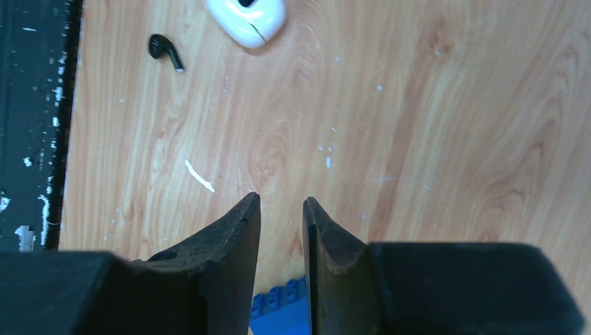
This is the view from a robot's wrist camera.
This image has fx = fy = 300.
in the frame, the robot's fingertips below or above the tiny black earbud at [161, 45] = below
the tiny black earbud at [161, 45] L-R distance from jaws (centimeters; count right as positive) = -10
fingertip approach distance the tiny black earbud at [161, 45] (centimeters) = 13
